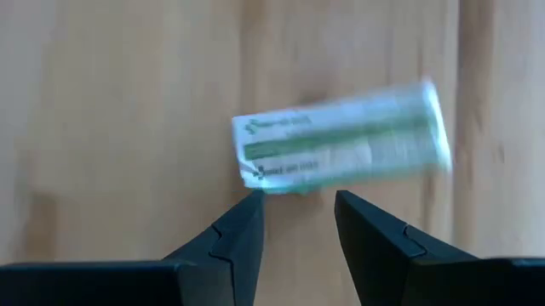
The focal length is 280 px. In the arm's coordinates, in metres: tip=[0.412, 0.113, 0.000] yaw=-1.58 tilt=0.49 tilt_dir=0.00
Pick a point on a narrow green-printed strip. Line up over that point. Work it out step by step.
Narrow green-printed strip: at (271, 148)
Where the gripper would land: (303, 200)
Offset right in the picture ≈ -0.014 m
Offset up in the picture ≈ 0.022 m
Picture right, in the arm's axes = (cos(yaw), sin(yaw)) = (cos(-1.58), sin(-1.58)) = (-0.009, -1.000)
Picture up, in the arm's axes = (-sin(yaw), cos(yaw)) = (1.000, -0.009)
Move = offset right × picture right + offset up × picture up = -0.014 × (-0.009, -1.000) + 0.022 × (1.000, -0.009) = (0.022, 0.014) m
Target = tip + move = (0.412, 0.113) + (0.022, 0.014) = (0.434, 0.127) m
Length of the move = √(0.022² + 0.014²) = 0.026 m
Lined up to begin with (within 0.02 m)? 0.026 ≥ 0.02, so no
